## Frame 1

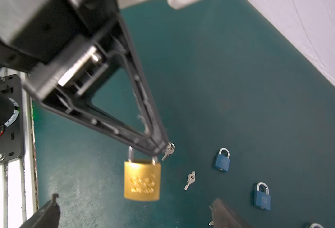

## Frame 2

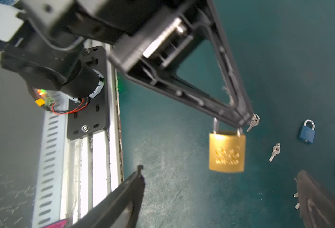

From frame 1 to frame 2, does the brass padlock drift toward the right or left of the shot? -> right
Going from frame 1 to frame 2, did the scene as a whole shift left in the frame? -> no
